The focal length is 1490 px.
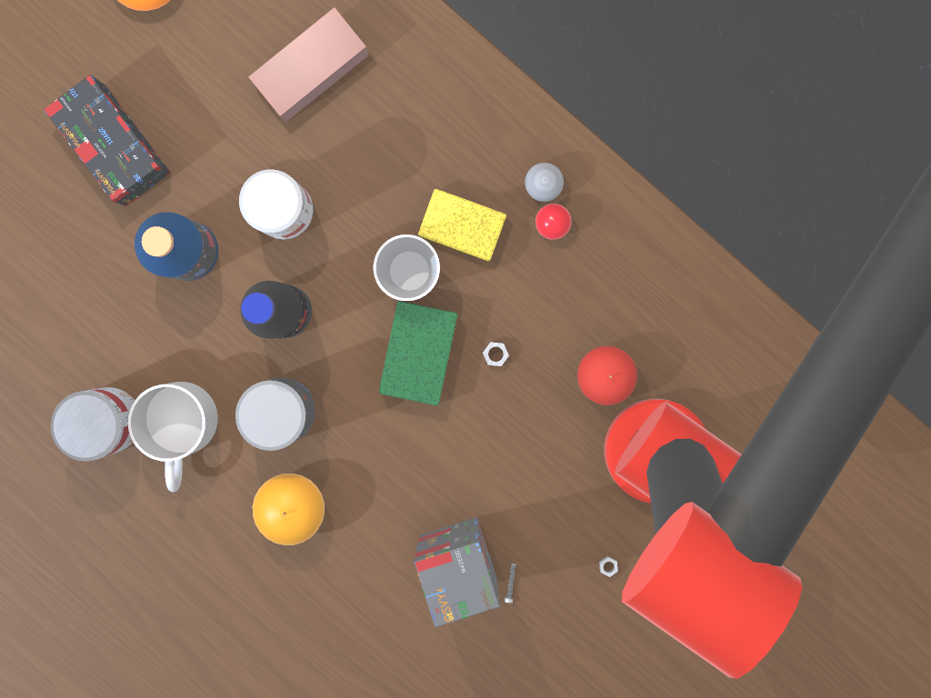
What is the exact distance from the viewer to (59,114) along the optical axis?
63.03 inches

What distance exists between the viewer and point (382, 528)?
1.677 meters

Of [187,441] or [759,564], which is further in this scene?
[187,441]

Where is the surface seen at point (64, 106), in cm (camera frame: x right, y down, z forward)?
(-43.1, -26.0, 160.1)

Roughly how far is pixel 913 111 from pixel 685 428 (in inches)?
46.80

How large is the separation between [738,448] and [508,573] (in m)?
0.295

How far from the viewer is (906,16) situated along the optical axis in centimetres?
242.2

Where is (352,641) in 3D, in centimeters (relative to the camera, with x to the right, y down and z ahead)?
(-12.8, 32.9, 167.9)

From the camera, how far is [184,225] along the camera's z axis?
5.055ft

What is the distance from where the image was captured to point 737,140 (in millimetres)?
2424

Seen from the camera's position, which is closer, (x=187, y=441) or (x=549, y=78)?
(x=187, y=441)

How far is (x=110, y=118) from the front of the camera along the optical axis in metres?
1.601

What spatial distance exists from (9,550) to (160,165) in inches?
18.37

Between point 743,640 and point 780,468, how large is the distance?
0.410ft

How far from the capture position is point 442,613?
1483mm

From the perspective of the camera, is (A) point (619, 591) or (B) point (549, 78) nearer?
(A) point (619, 591)

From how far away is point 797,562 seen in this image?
1.678 meters
